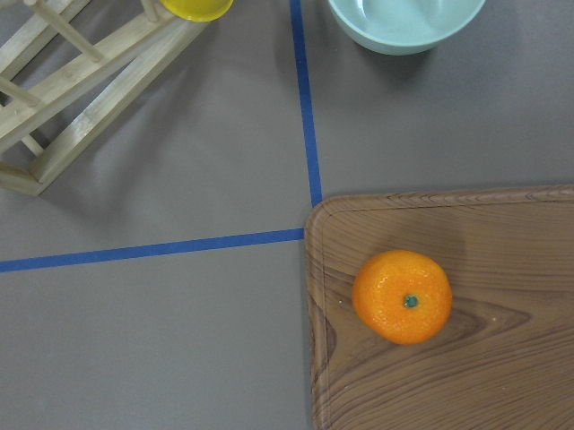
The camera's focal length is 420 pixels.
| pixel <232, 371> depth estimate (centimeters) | 35.9 |
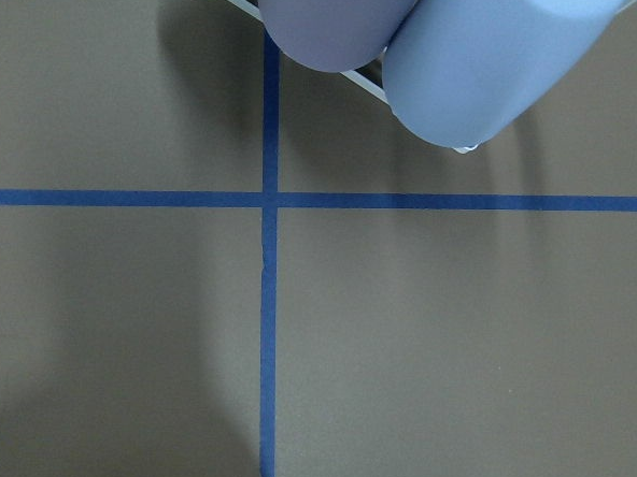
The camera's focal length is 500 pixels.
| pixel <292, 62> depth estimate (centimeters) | 32.5 |
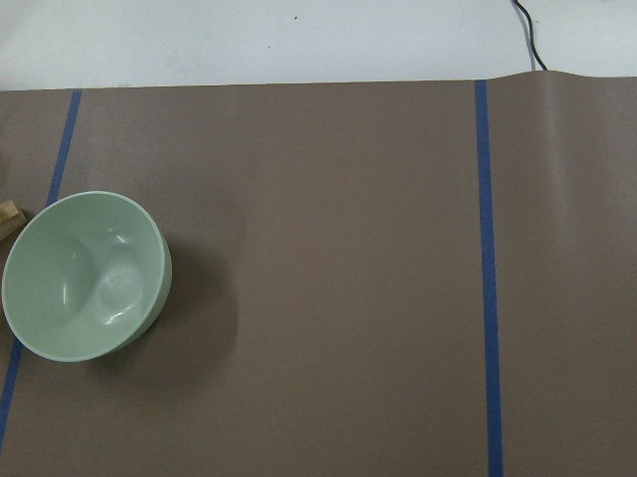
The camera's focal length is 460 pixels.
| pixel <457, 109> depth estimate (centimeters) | 41.5 |
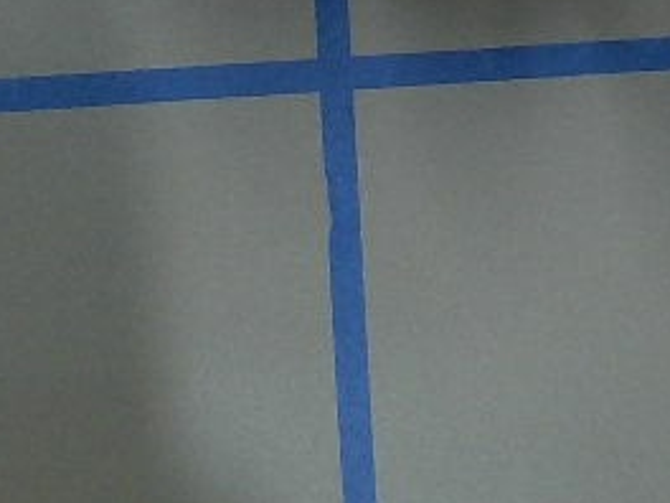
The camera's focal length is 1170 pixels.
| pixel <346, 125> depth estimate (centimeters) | 34.9 |
